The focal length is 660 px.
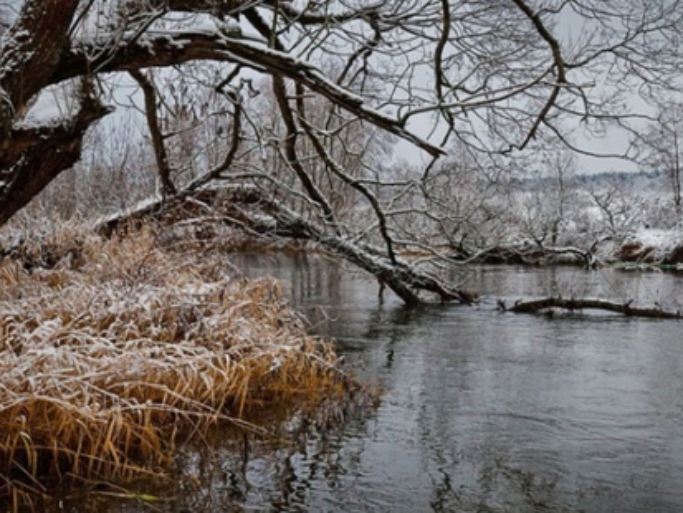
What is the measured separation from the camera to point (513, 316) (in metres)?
9.61

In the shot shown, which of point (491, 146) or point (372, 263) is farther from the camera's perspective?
point (372, 263)

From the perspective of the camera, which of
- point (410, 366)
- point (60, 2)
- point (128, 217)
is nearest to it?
point (60, 2)

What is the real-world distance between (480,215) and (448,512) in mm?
13189

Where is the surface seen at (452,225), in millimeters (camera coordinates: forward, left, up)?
(11873, -2010, 553)

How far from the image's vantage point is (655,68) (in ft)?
20.8

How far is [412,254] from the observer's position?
1233 centimetres

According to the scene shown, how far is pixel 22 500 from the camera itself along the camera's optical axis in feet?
10.4

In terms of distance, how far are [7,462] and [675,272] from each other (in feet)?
61.2

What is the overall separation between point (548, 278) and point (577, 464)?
1253 centimetres

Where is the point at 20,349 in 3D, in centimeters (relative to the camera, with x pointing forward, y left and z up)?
(464, 225, -66)

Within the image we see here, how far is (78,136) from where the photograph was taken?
5216mm

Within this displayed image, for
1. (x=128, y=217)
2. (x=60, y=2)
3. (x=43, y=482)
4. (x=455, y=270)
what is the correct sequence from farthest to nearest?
(x=455, y=270) > (x=128, y=217) > (x=60, y=2) > (x=43, y=482)

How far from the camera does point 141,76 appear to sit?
7.01 meters

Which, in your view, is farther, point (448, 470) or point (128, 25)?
point (128, 25)

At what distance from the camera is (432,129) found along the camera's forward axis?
6.24 m

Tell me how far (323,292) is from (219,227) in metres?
4.42

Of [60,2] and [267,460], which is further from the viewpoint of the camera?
[60,2]

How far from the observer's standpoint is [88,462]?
142 inches

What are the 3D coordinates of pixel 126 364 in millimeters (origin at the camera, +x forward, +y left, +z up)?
(4220, 1373, -693)

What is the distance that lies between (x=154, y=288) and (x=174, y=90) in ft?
12.4

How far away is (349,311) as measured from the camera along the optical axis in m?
10.2

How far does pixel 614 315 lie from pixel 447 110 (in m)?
5.65
